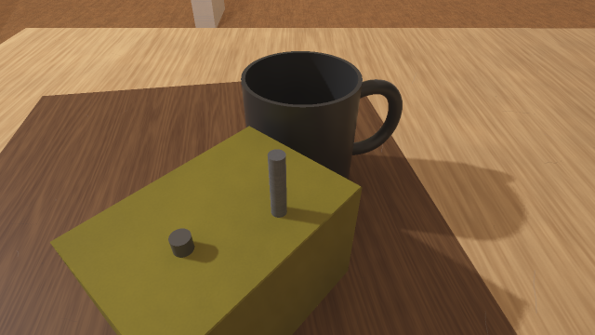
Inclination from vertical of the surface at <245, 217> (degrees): 90
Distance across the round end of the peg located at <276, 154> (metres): 0.007
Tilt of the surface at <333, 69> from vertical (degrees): 0
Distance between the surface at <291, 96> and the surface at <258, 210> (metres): 0.133
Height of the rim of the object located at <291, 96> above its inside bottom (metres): 0.082
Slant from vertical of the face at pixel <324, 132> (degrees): 0
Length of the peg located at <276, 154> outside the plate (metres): 0.032
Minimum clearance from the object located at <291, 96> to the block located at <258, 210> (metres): 0.006
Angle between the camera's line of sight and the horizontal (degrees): 41
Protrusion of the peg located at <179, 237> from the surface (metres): 0.007
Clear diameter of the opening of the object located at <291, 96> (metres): 0.069
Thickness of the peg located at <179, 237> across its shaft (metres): 0.008
